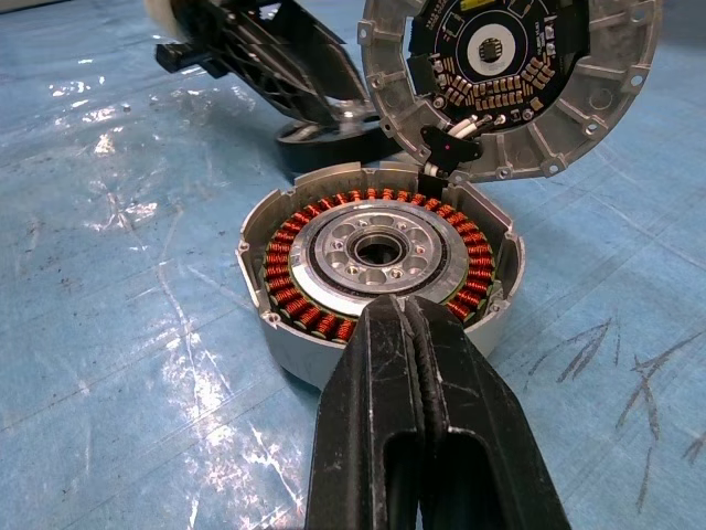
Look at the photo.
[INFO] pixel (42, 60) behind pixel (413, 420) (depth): 348 millimeters.
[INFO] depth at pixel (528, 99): 145 millimeters.
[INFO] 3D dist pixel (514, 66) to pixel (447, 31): 26 millimeters.
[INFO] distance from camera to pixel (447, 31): 147 millimeters.
